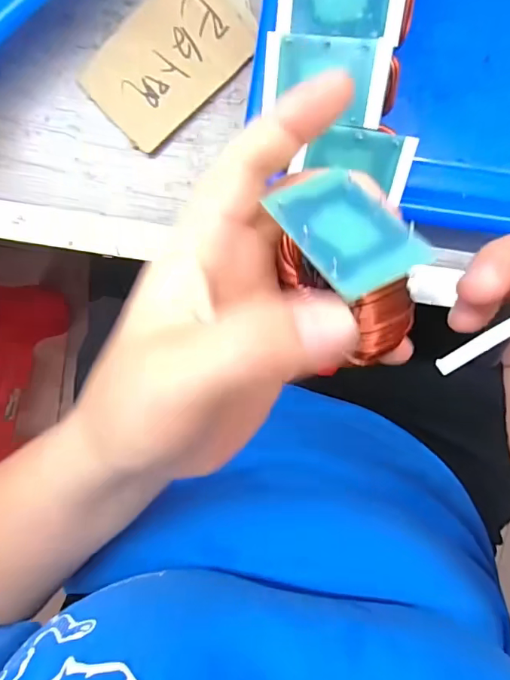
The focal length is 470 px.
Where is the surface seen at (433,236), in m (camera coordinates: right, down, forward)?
(0.085, -0.049, 0.217)

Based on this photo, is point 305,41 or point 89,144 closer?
point 305,41

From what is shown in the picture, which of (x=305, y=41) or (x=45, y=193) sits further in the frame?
(x=45, y=193)

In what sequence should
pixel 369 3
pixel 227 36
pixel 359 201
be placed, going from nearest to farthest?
1. pixel 359 201
2. pixel 369 3
3. pixel 227 36

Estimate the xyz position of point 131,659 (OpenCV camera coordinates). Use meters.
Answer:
(-0.042, 0.109, 0.160)

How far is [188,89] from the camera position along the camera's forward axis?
23.7 centimetres

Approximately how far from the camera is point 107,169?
9.74 inches

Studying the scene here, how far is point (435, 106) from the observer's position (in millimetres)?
235

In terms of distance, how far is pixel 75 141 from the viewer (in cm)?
24.8

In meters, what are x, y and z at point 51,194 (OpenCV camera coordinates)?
(-0.108, -0.078, 0.254)

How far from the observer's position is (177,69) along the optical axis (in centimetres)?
23.6

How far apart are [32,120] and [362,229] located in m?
0.204

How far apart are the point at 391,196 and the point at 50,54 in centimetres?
18.7

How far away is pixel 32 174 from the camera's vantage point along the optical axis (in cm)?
25.3

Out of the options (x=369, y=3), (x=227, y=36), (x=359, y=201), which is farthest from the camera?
(x=227, y=36)

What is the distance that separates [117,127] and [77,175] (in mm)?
33

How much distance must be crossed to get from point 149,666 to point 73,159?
0.764ft

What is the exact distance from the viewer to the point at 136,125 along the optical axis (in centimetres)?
24.1

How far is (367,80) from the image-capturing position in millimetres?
179

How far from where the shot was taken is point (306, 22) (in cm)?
18.6

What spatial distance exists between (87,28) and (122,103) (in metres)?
0.041

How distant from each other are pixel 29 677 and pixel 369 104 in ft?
0.798
